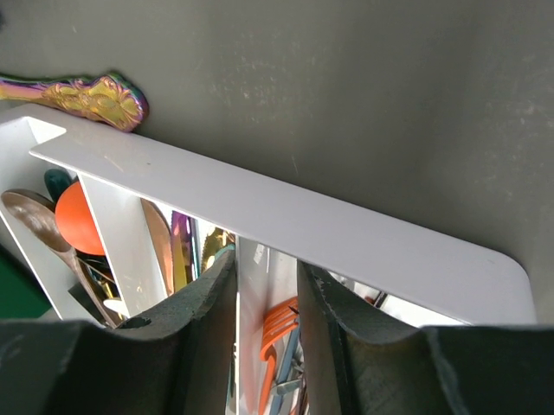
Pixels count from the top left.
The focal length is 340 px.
Q1. Give me the range from the camera to point (57, 35).
A: 70 mm
B: 150 mm
A1. B: 150 mm

Q2. what is distance of point (444, 202) to the camera
A: 119 mm
B: 201 mm
A2. A: 119 mm

Q3. Measure point (291, 95) to point (486, 57), straight line.
A: 31 mm
B: 59 mm
A3. B: 59 mm

Q4. Is point (291, 95) farther from the camera than point (79, 54), or is it the other way around?
A: point (291, 95)
B: point (79, 54)
A4. B: point (79, 54)

Q5. Looking at this photo, what's the depth of point (138, 151)?
A: 46 mm
B: 151 mm
C: 83 mm
D: 273 mm
A5. B: 151 mm

Q6. Along the viewing direction, how far away is point (251, 102)?
A: 227 mm
B: 41 mm
C: 128 mm
D: 72 mm
A6. C: 128 mm

Q7. Estimate how far from the lens point (486, 57) is.
A: 177 mm
B: 91 mm
C: 346 mm
A7. B: 91 mm

